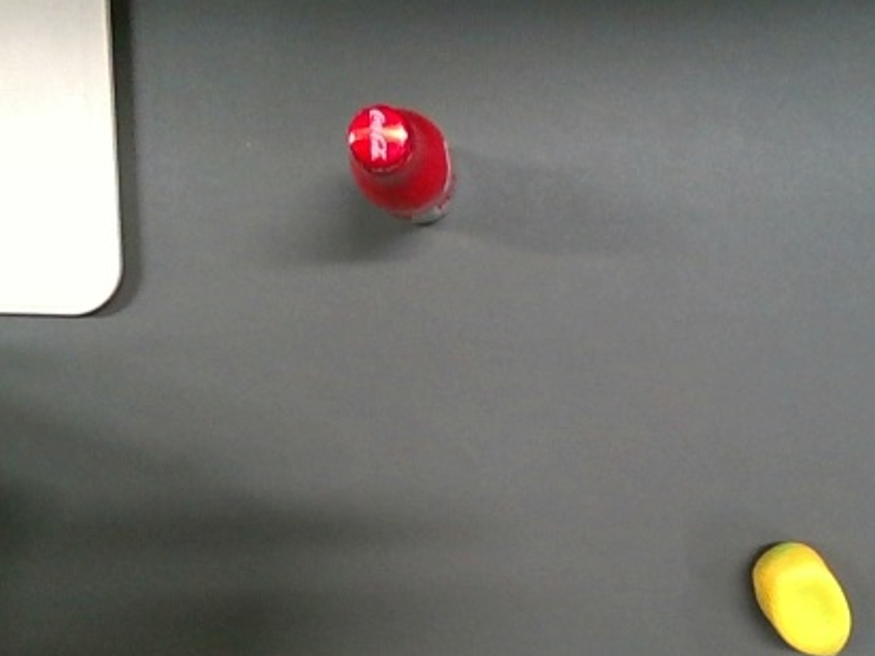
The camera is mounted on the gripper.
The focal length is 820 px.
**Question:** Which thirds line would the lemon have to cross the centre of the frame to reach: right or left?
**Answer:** left

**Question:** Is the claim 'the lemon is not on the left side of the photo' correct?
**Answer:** yes

